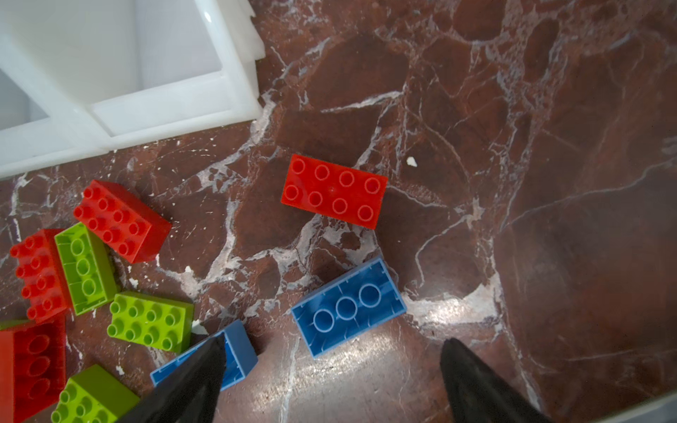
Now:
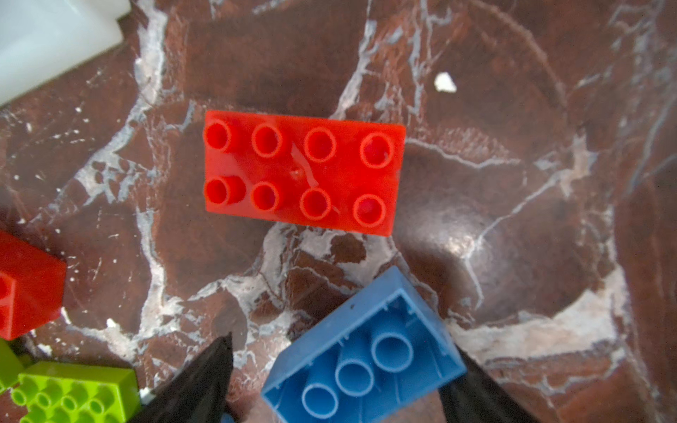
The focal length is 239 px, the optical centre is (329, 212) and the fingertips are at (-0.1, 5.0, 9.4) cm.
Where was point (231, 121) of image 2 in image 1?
[306, 160]
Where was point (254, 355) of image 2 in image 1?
[279, 302]
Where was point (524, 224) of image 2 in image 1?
[448, 241]
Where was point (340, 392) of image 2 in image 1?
[336, 316]
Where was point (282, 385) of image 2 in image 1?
[305, 305]
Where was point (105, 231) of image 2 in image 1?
[204, 208]
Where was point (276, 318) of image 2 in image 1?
[299, 279]
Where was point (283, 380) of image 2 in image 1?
[306, 302]
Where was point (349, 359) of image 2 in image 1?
[345, 296]
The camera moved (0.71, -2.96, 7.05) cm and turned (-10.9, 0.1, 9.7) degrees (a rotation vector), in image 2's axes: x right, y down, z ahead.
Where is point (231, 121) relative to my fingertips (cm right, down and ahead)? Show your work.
Same point in image 1: (306, 160)
Lens distortion: small
Corrected for the turn = (306, 160) rotated by (10.9, -0.1, -9.7) degrees = (291, 115)
Shift in x = 291 - 231 = 60 px
Pixels from centre = 291 - 329 = -38 px
Depth = (focal length * move right - pixels from centre * move ahead) / shift = (239 * 0.71 - (-38) * 7.05) / 60 = (169.69 - (-267.9)) / 60 = 437.59 / 60 = 7.3 cm
Right of the camera: about -3.0 cm
Down from the camera: about -2.6 cm
From the fingertips = (right, down, depth) - fingertips = (-3.0, -2.6, 7.3) - (-0.1, 5.0, 9.4) = (-2.9, -7.6, -2.1) cm
Between the fingers? no
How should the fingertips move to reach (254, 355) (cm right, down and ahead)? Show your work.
Same point in image 1: (279, 302)
Lens distortion: small
Corrected for the turn = (279, 302) rotated by (10.9, -0.1, -9.7) degrees = (293, 260)
Shift in y = 260 - 355 = -95 px
Pixels from centre = 260 - 212 = 48 px
Depth = (focal length * move down - pixels from centre * move ahead) / shift = (239 * (-2.96) - 48 * 7.05) / (-95) = (-707.44 - 338.4) / (-95) = -1045.84 / (-95) = 11.0 cm
Right of the camera: about -3.5 cm
Down from the camera: about 6.2 cm
From the fingertips = (right, down, depth) - fingertips = (-3.5, 6.2, 11.0) - (-0.1, 5.0, 9.4) = (-3.4, 1.2, 1.6) cm
Between the fingers? maybe
